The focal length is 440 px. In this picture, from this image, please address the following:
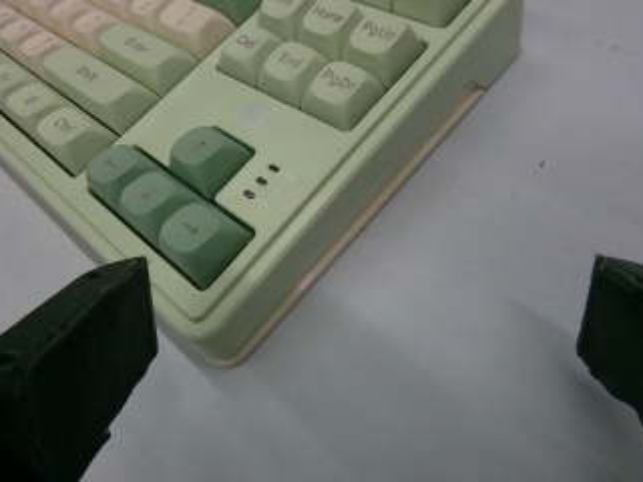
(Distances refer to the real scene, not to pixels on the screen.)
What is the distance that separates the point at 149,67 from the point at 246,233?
0.074 meters

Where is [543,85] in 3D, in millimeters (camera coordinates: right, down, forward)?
(78, -55, 151)

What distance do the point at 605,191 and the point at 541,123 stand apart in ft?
0.103

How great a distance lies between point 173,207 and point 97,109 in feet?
0.188

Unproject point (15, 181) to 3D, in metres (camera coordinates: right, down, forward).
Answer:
(-0.120, -0.023, 0.170)

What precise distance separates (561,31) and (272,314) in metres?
0.151

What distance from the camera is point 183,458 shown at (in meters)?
0.109

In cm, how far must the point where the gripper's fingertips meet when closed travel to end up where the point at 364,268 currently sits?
1.5

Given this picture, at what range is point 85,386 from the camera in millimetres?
66

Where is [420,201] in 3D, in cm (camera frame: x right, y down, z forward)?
(3.1, -1.2, 13.5)

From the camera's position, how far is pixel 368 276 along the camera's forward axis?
0.412ft

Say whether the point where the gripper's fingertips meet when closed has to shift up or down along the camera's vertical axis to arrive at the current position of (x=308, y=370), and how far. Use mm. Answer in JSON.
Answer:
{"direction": "down", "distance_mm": 28}

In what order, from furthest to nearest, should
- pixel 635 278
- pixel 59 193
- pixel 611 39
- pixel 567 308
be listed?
1. pixel 611 39
2. pixel 59 193
3. pixel 567 308
4. pixel 635 278

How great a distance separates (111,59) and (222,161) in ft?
0.241

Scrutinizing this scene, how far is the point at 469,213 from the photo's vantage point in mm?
130

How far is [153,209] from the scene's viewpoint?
11.2 centimetres

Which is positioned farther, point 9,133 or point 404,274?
point 9,133

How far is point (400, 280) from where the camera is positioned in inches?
4.85

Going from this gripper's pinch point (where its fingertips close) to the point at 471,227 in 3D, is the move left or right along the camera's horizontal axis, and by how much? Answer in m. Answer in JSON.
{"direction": "right", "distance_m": 0.034}

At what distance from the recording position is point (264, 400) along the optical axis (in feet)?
0.370

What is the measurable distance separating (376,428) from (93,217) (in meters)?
0.095

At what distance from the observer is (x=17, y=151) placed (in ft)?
0.474

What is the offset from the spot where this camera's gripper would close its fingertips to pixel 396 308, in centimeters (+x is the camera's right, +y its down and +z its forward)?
(1.1, 1.2, 0.7)

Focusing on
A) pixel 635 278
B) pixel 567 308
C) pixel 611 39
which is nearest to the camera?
pixel 635 278

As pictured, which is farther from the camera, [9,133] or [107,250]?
[9,133]

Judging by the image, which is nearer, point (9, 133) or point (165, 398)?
point (165, 398)

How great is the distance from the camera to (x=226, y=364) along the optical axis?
0.379ft
